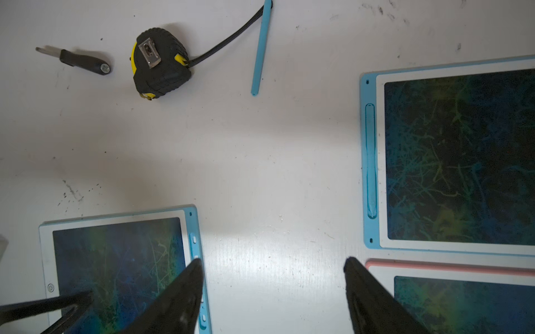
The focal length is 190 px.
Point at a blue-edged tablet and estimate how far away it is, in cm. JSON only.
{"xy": [448, 123], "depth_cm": 20.7}
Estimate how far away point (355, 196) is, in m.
0.23
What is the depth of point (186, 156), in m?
0.27
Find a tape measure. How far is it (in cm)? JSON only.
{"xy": [162, 64], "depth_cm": 23.9}
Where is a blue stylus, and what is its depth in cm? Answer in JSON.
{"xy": [262, 39], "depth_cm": 24.4}
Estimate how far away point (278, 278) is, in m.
0.24
